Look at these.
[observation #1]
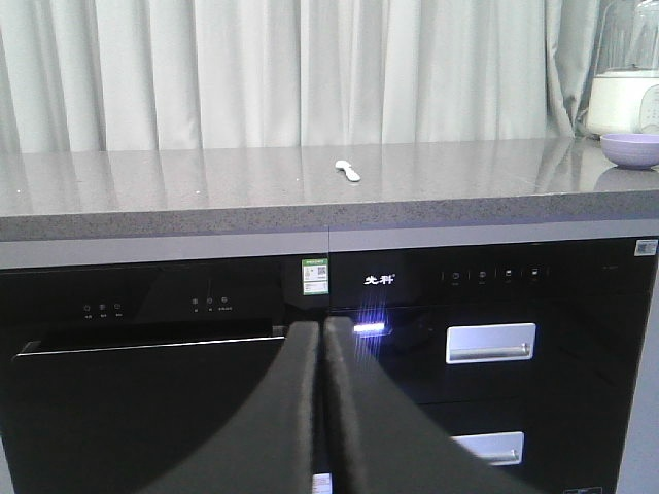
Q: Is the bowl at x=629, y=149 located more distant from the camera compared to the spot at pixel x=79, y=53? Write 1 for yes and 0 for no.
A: 0
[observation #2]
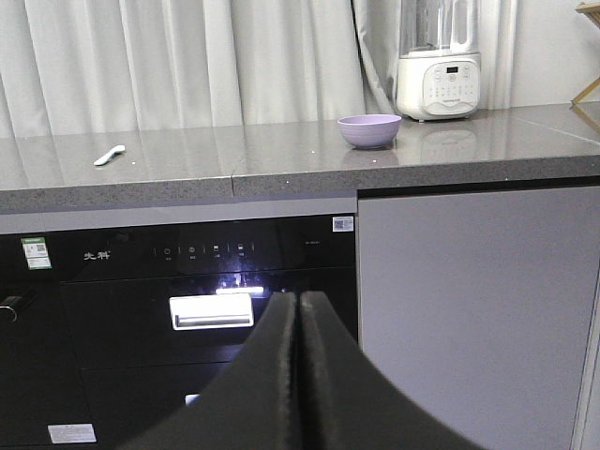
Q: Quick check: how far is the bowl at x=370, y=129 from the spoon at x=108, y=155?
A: 58.7 cm
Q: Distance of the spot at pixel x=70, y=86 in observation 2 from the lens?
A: 144.1 cm
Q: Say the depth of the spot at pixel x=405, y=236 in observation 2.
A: 89.3 cm
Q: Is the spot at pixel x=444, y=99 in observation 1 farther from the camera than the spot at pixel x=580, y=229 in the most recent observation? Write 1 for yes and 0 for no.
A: 1
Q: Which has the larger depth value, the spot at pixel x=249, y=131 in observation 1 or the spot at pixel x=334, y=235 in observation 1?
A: the spot at pixel x=249, y=131 in observation 1
